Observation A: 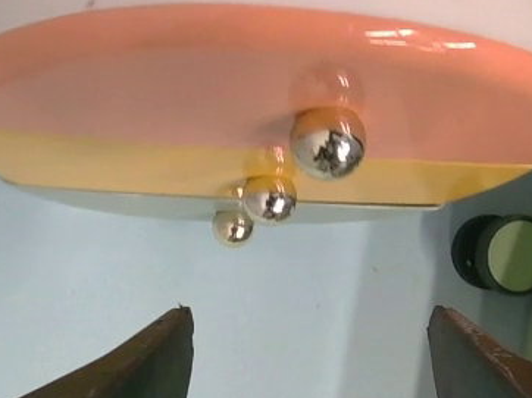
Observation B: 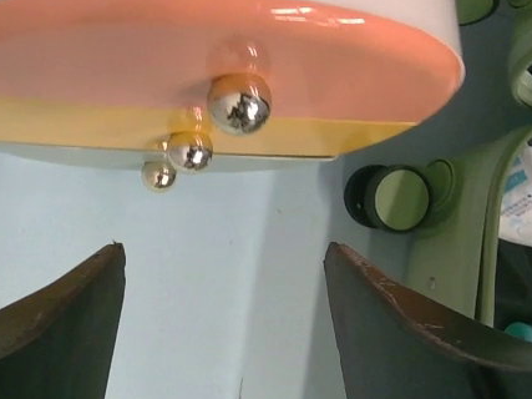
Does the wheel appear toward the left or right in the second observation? right
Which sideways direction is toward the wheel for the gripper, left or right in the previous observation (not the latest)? right
